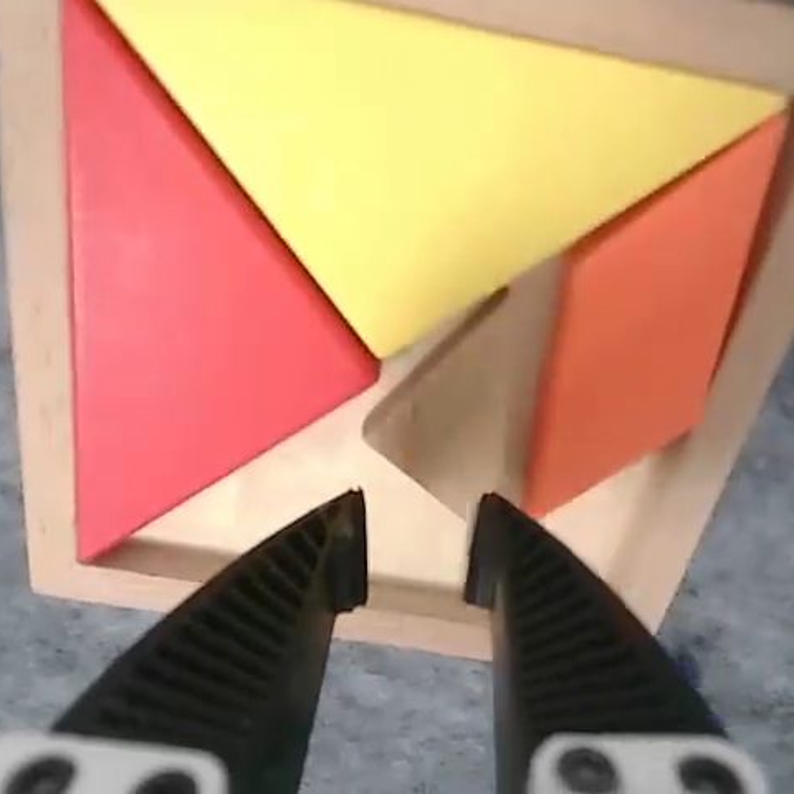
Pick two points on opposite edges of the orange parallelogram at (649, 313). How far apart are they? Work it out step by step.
Actual size ≈ 2.7 cm
Edges: (561, 289), (727, 334)
Size in the image = √((727 − 561)² + (334 − 289)²) = 172 px
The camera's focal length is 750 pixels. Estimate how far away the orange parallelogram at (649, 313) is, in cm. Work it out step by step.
Distance from the camera = focal length × actual size / size in the image = 750 × 2.7 / 172 = 11.8 cm
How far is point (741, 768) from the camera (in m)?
0.072
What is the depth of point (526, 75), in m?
0.103
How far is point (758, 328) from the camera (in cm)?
11.7
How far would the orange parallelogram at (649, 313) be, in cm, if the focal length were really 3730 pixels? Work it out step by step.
Distance from the camera = focal length × actual size / size in the image = 3730 × 2.7 / 172 = 58.6 cm
